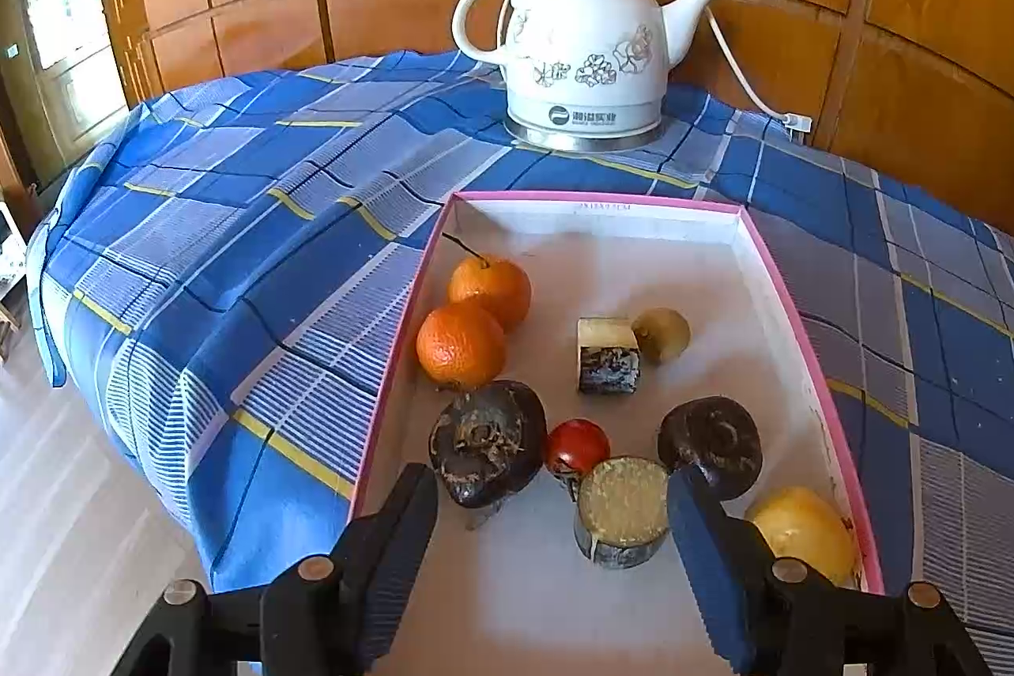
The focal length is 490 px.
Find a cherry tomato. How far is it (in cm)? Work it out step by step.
Pixel: (578, 444)
Edges: (548, 467), (600, 428)
Size in the image = √((600 - 548)² + (467 - 428)²) = 65 px
Real size ≈ 2.4 cm
Distance = focal length · real size / size in the image = 490 · 2.4 / 65 = 18.1 cm
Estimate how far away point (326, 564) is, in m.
0.07
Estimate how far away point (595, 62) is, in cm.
34.0
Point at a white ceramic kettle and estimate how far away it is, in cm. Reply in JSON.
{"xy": [586, 55], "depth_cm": 33.6}
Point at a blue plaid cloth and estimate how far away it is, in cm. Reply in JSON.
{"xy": [227, 259], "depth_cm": 28.2}
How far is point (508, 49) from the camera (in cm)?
37.0
